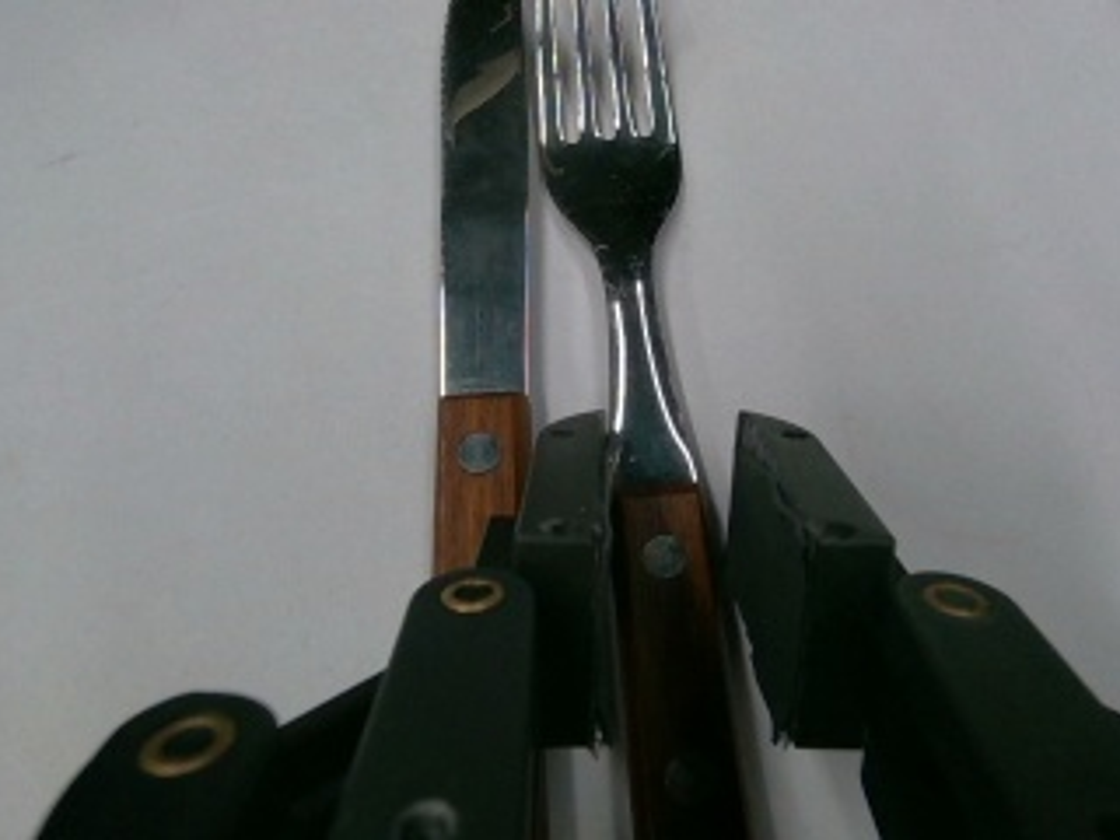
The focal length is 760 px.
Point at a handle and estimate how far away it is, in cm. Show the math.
Pixel: (684, 785)
Opposite edges: (623, 671), (721, 659)
Span in pixels = √((721 − 623)² + (671 − 659)²) = 99 px
Physical span ≈ 1.0 cm
Distance from the camera = focal length × physical span / span in pixels = 760 × 1.0 / 99 = 7.7 cm
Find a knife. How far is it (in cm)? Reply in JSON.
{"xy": [484, 418], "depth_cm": 9.4}
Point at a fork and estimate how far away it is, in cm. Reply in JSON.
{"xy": [607, 124], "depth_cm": 12.6}
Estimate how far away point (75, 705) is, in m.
0.102
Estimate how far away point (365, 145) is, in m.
0.134
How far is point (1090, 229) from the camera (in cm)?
12.5
